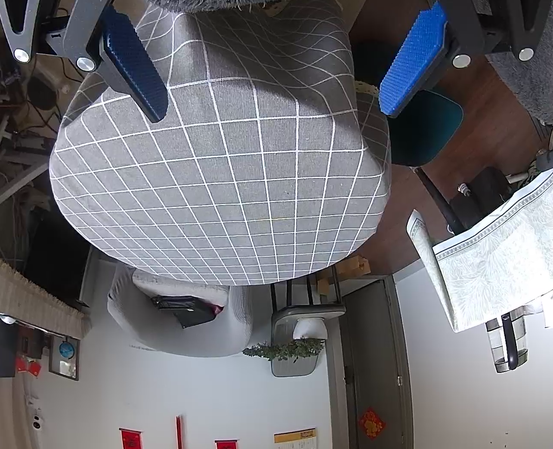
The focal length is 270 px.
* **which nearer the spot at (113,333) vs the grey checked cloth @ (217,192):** The grey checked cloth @ (217,192)
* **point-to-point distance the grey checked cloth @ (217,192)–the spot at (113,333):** 169 centimetres
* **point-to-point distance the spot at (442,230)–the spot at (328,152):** 187 centimetres
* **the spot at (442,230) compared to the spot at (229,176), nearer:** The spot at (229,176)
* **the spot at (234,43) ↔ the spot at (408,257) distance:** 229 centimetres
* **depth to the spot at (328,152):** 24 centimetres
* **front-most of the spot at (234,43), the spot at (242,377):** The spot at (234,43)
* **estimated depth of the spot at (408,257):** 210 centimetres
